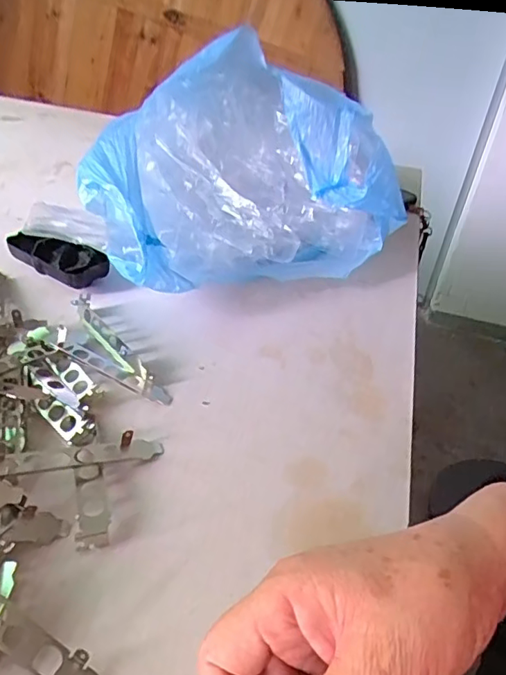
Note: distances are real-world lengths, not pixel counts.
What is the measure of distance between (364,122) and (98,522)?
0.460 metres

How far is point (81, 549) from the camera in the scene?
0.310 m

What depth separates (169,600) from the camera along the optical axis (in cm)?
29.1

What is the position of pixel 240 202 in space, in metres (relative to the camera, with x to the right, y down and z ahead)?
(-0.012, -0.131, 0.513)

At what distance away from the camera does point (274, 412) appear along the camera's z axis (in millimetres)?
413

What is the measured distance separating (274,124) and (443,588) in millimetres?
482

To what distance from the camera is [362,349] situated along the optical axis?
1.611 feet

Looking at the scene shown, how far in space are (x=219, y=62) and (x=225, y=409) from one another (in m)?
0.383

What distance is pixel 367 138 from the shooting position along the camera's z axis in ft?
1.899

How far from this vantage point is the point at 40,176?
747 mm

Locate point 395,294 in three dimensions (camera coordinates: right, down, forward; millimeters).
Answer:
(154, -47, 569)

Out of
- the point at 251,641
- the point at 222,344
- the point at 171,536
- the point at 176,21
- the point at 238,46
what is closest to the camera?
the point at 251,641

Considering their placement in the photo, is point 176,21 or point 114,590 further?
point 176,21

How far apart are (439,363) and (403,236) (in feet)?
3.177

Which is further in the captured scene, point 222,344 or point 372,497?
point 222,344

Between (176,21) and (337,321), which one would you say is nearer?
(337,321)

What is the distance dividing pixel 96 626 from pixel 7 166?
678mm

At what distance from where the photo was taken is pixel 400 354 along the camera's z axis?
1.600ft

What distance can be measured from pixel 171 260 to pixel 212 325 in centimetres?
7.1

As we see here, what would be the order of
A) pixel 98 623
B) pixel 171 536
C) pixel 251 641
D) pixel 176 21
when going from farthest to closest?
1. pixel 176 21
2. pixel 171 536
3. pixel 98 623
4. pixel 251 641

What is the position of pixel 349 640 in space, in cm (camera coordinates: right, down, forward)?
(3.7, 11.5, 20.1)

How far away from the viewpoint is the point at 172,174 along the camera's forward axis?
1.745 feet

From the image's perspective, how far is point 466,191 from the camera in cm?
145.7
